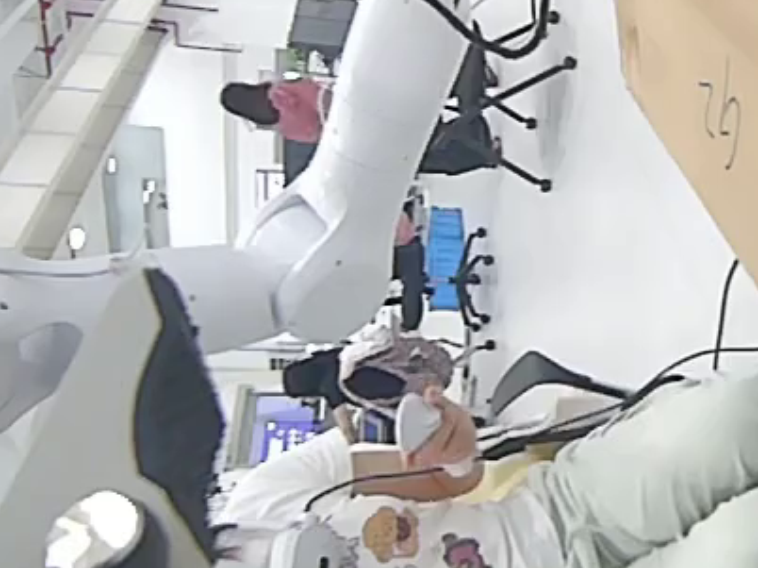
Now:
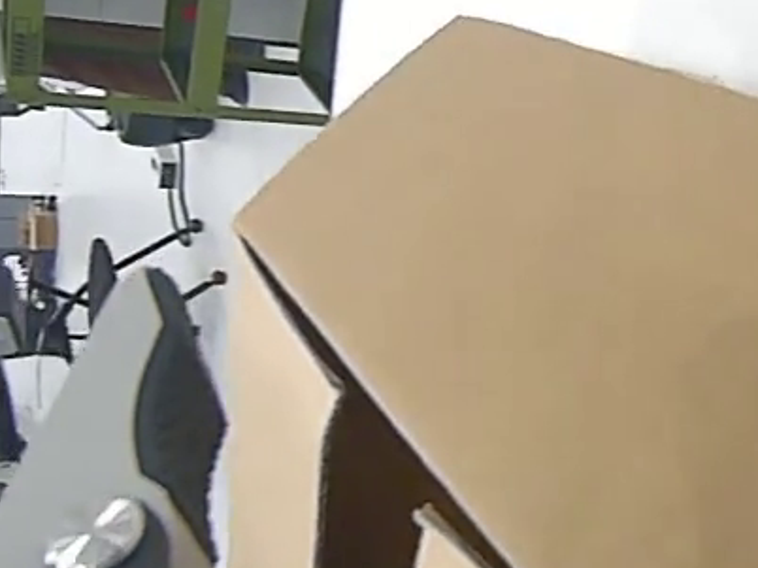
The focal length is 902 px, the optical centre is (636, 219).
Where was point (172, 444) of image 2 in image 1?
on the gripper
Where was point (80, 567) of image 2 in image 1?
on the gripper
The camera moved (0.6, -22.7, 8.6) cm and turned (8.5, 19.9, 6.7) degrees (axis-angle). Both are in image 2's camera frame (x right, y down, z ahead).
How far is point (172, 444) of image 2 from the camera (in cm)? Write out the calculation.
Same point in image 1: it moves with the camera, so can't triangulate
Estimated depth ≈ 9.6 cm
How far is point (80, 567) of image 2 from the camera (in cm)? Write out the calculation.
Same point in image 1: it moves with the camera, so can't triangulate
Estimated depth ≈ 7.5 cm
